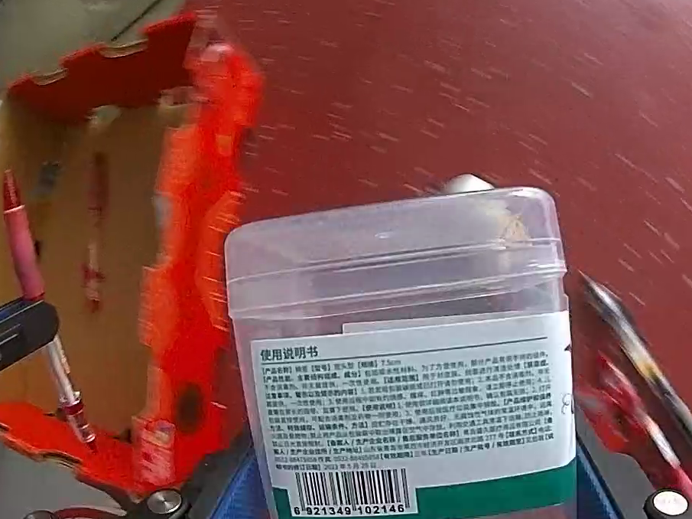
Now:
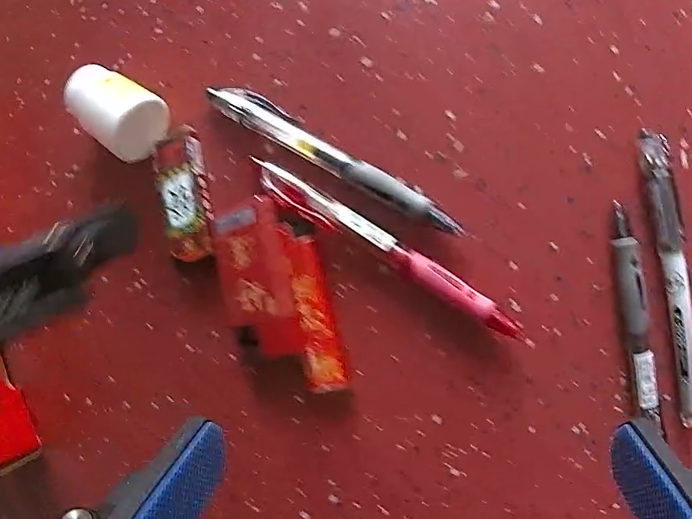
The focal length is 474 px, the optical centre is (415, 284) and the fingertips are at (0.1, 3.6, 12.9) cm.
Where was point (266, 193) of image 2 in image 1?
[604, 388]
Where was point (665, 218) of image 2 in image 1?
out of view
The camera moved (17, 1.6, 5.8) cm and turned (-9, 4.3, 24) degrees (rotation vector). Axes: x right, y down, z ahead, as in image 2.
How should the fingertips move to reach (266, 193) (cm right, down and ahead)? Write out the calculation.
Same point in image 1: (604, 388)
Lens distortion: too large to triangulate
Depth by eye: about 21.3 cm
Right of the camera: about -7.0 cm
Down from the camera: about -4.3 cm
From the fingertips = (right, down, depth) - fingertips = (-7.0, -4.3, 21.3) - (0.1, 3.6, 12.9) = (-7.1, -7.9, 8.4) cm
Between the fingers? no
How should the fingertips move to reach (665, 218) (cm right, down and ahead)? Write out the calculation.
Same point in image 1: out of view, so can't triangulate
Depth by eye: about 18.9 cm
Right of the camera: about 11.1 cm
Down from the camera: about -2.9 cm
From the fingertips = (right, down, depth) - fingertips = (11.1, -2.9, 18.9) - (0.1, 3.6, 12.9) = (11.0, -6.5, 6.0) cm
Between the fingers? no
